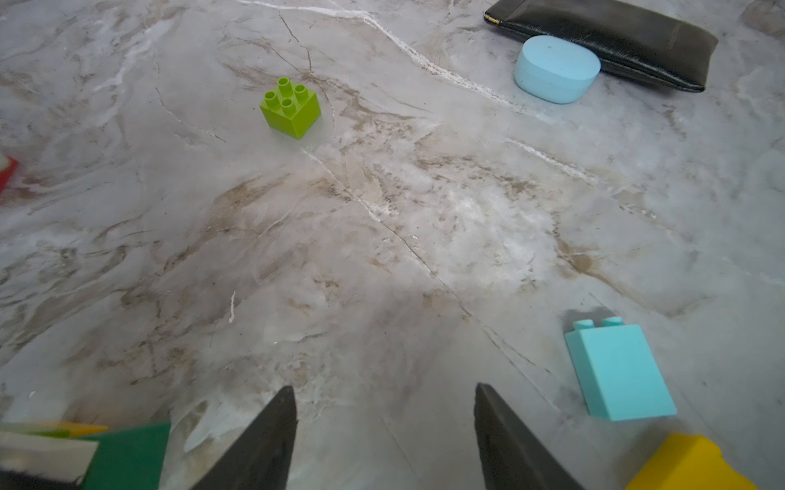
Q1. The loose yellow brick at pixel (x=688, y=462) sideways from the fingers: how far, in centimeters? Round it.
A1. right: 13 cm

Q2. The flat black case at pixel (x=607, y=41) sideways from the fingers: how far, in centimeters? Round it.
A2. right: 17 cm

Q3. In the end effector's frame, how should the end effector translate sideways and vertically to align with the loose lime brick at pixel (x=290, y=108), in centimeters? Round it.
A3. left: 7 cm and up: 8 cm

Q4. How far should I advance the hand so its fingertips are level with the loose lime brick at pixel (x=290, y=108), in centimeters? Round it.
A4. approximately 16 cm

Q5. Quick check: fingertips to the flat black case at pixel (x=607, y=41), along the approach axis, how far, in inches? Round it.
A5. approximately 8 in

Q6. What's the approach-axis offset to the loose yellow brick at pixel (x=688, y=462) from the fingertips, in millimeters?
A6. approximately 6 mm

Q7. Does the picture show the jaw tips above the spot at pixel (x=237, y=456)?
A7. yes

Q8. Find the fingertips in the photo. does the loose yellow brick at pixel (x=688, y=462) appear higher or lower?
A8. lower

